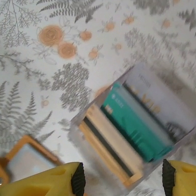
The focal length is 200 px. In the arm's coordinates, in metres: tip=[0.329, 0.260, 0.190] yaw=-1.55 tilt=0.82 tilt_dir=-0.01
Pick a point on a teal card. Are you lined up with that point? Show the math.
Teal card: pixel (136, 120)
Going straight down, the gripper lands at: (120, 172)
Gap right in the image ≈ 0.018 m
Gap up in the image ≈ 0.052 m
Image right, in the arm's axes = (cos(yaw), sin(yaw)) = (cos(-1.55), sin(-1.55)) = (0.021, -1.000)
Image up, in the arm's axes = (-sin(yaw), cos(yaw)) = (1.000, 0.021)
Move = gap right · image right + gap up · image up = 0.018 · (0.021, -1.000) + 0.052 · (1.000, 0.021) = (0.052, -0.017) m
New position = tip + move = (0.329, 0.260) + (0.052, -0.017) = (0.381, 0.243) m
Length of the move = √(0.052² + (-0.017)²) = 0.055 m
Lined up (within 0.02 m)? 0.055 ≥ 0.02, so no
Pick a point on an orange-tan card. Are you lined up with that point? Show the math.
Orange-tan card: pixel (117, 139)
Going straight down, the gripper lands at: (120, 172)
Gap right in the image ≈ -0.002 m
Gap up in the image ≈ 0.034 m
Image right, in the arm's axes = (cos(yaw), sin(yaw)) = (cos(-1.55), sin(-1.55)) = (0.021, -1.000)
Image up, in the arm's axes = (-sin(yaw), cos(yaw)) = (1.000, 0.021)
Move = gap right · image right + gap up · image up = -0.002 · (0.021, -1.000) + 0.034 · (1.000, 0.021) = (0.034, 0.003) m
New position = tip + move = (0.329, 0.260) + (0.034, 0.003) = (0.363, 0.263) m
Length of the move = √(0.034² + 0.003²) = 0.034 m
Lined up (within 0.02 m)? 0.034 ≥ 0.02, so no
